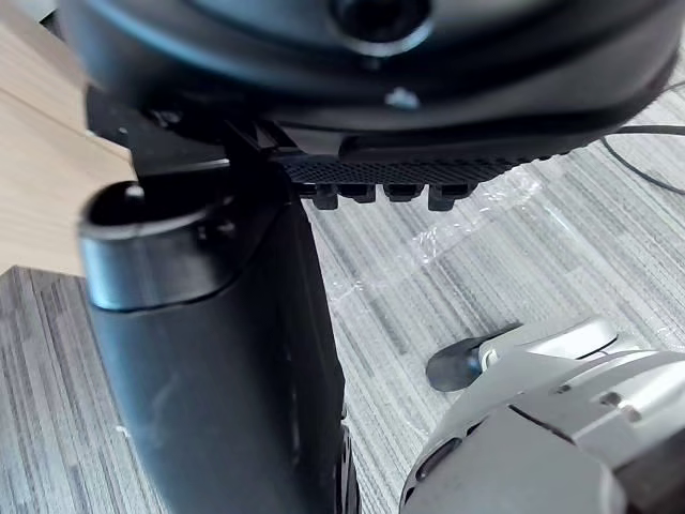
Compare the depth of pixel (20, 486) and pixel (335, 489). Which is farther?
Pixel (20, 486)
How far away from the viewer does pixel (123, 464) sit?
26.4 inches
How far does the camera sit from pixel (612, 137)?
22.3 inches
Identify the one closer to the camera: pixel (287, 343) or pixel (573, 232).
Pixel (287, 343)
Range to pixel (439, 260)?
23.3 inches
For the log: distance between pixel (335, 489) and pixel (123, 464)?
33.4 inches
